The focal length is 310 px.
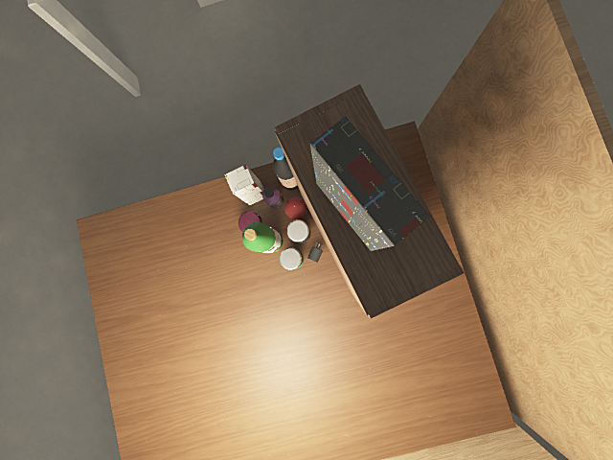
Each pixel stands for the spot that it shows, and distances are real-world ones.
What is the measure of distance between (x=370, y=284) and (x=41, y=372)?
222.2 cm

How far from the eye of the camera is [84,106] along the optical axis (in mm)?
1960

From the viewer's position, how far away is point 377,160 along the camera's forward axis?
367 mm

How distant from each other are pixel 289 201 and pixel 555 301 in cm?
79.4

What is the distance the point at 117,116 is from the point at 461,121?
77.81 inches

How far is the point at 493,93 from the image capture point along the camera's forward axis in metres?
0.755

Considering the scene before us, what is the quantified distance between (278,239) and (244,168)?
256 millimetres

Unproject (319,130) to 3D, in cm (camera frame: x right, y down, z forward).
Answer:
(2.5, -18.9, 58.6)

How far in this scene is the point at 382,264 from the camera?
1.815 feet

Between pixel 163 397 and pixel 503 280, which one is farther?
pixel 163 397

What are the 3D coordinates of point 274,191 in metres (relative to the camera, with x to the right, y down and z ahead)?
(-0.110, -0.132, 1.051)

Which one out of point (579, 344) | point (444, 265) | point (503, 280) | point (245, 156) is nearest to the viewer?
point (444, 265)

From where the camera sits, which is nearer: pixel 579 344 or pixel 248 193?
pixel 579 344

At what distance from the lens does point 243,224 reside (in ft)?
3.693

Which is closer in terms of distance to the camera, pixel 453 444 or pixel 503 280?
pixel 503 280

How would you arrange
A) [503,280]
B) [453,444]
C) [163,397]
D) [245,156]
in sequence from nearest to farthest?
[503,280] → [453,444] → [163,397] → [245,156]

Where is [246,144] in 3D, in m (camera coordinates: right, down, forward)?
(-0.361, -0.517, 1.855)

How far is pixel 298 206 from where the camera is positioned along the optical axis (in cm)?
108.0

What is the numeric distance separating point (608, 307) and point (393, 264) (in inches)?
17.46

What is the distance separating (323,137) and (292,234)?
67.3 cm

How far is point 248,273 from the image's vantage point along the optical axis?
1.142 metres

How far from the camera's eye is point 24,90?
2.004 meters

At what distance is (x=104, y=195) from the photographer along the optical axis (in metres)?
1.891
